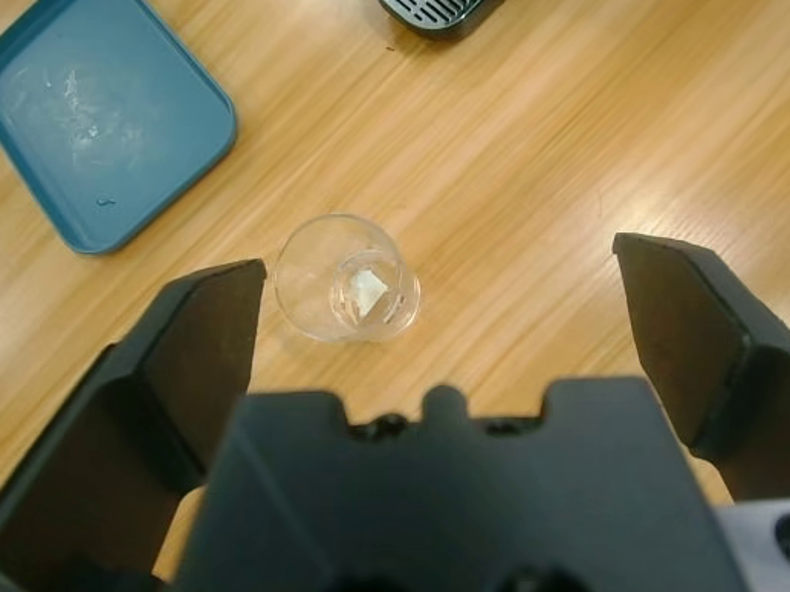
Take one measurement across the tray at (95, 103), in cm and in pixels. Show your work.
Actual span ≈ 17.1 cm
Edge pixels: (21, 175), (176, 37)
Span in the image = √((176 − 21)² + (175 − 37)²) = 208 px
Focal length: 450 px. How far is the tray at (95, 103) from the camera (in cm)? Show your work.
Depth = focal length × actual span ÷ span in the image = 450 × 17.1 ÷ 208 = 37.0 cm
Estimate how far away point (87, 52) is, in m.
0.382
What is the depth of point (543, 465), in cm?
4.8
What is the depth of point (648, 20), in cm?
33.0
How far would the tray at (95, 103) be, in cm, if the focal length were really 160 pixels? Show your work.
Depth = focal length × actual span ÷ span in the image = 160 × 17.1 ÷ 208 = 13.2 cm
